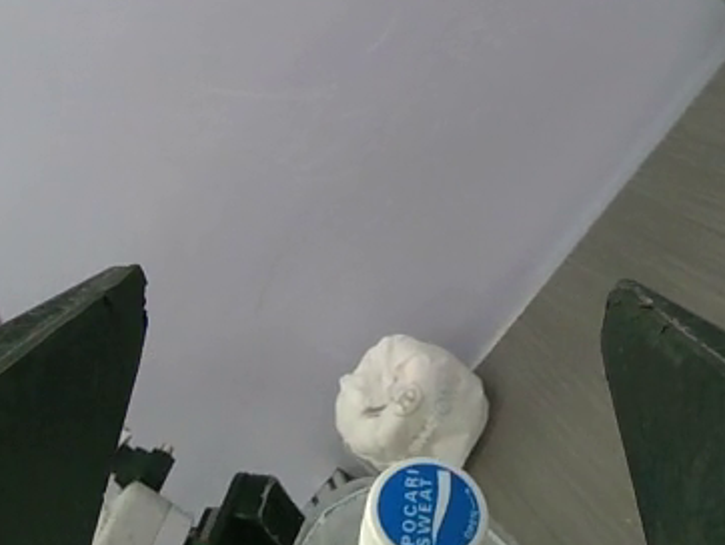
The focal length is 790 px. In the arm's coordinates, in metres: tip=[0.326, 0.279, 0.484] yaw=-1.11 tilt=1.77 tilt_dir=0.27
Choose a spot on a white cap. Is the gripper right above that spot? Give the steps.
White cap: at (423, 537)
Spot straight below the gripper: below the picture
Error right in the picture ≈ -0.038 m
Error up in the picture ≈ -0.008 m (measured in the arm's xy plane; from this camera angle, the point appears above the landing spot)
Picture right, in the arm's axes = (cos(yaw), sin(yaw)) = (cos(-1.11), sin(-1.11)) = (0.445, -0.896)
Picture up, in the arm's axes = (-sin(yaw), cos(yaw)) = (0.896, 0.445)
Move = error right × picture right + error up × picture up = -0.038 × (0.445, -0.896) + (-0.008) × (0.896, 0.445) = (-0.024, 0.030) m
Target = tip + move = (0.326, 0.279) + (-0.024, 0.030) = (0.302, 0.309) m
Length of the move = √((-0.024)² + 0.030²) = 0.038 m
Lined up (within 0.02 m)? 0.038 ≥ 0.02, so no
